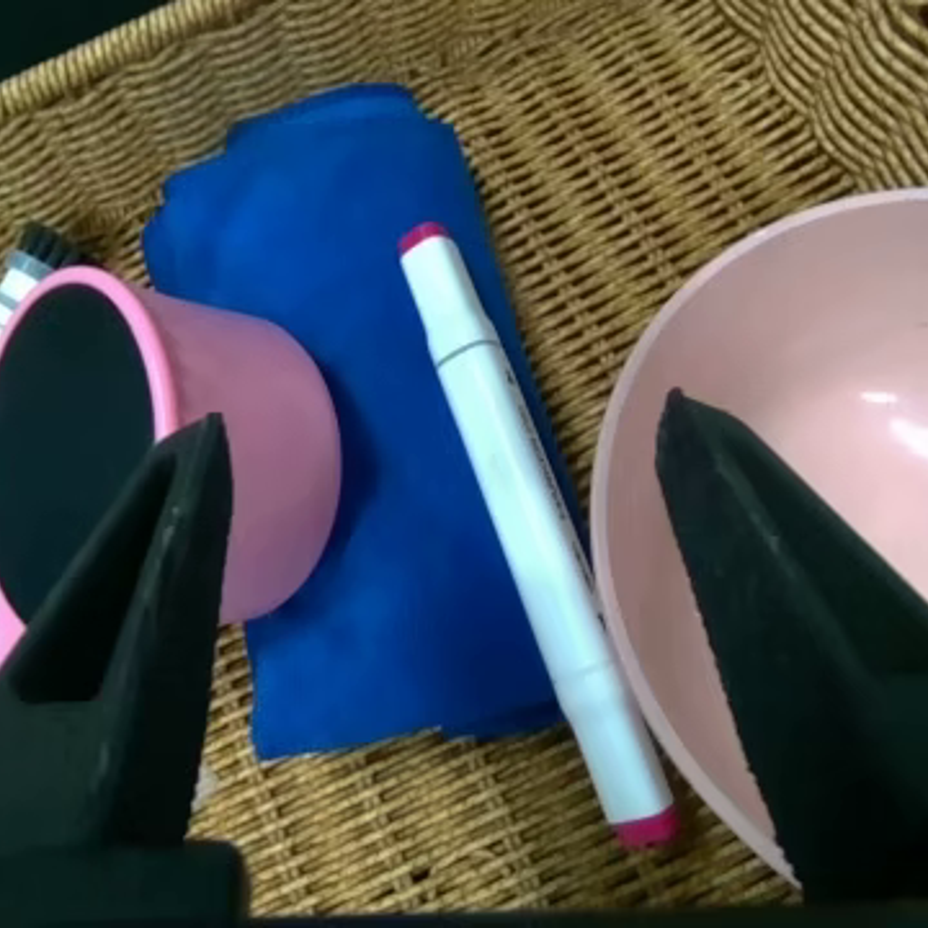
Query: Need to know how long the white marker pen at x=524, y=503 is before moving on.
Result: Around 152 millimetres, longest side.
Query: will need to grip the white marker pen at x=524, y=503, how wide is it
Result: 16 millimetres
